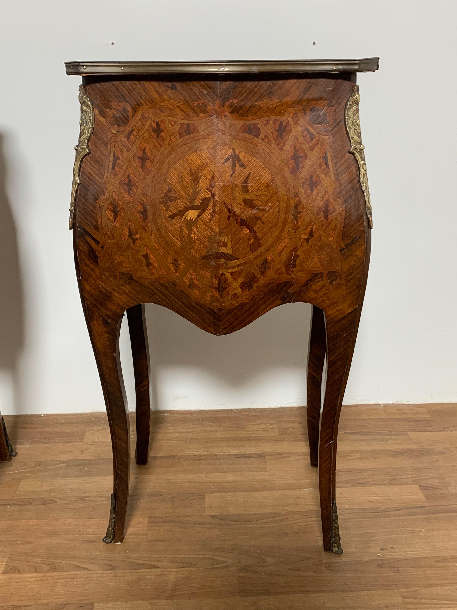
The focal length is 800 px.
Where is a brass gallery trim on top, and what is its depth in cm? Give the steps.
Pixel: (221, 67)
Edges: (65, 67), (377, 65)
Apparent size = √((377 - 65)² + (67 - 65)²) = 312 px
Real size ≈ 42.1 cm
Depth = focal length × real size / apparent size = 800 × 42.1 / 312 = 107.9 cm
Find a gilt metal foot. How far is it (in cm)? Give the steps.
Pixel: (111, 521)
Edges: (108, 543), (114, 494)
Apparent size = √((114 - 108)² + (543 - 494)²) = 49 px
Real size ≈ 8.4 cm
Depth = focal length × real size / apparent size = 800 × 8.4 / 49 = 137.1 cm
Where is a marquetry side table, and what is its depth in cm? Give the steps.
Pixel: (222, 223)
Edges: (215, 65), (325, 548)
Apparent size = √((325 - 215)² + (548 - 65)²) = 495 px
Real size ≈ 70.0 cm
Depth = focal length × real size / apparent size = 800 × 70.0 / 495 = 113.1 cm
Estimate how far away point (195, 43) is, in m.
1.476
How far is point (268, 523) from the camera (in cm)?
139.5
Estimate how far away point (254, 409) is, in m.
1.755
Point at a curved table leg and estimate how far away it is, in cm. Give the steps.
Pixel: (331, 420)
Edges: (326, 550), (340, 318)
Apparent size = √((340 - 326)² + (550 - 318)²) = 232 px
Real size ≈ 36.7 cm
Depth = focal length × real size / apparent size = 800 × 36.7 / 232 = 126.6 cm
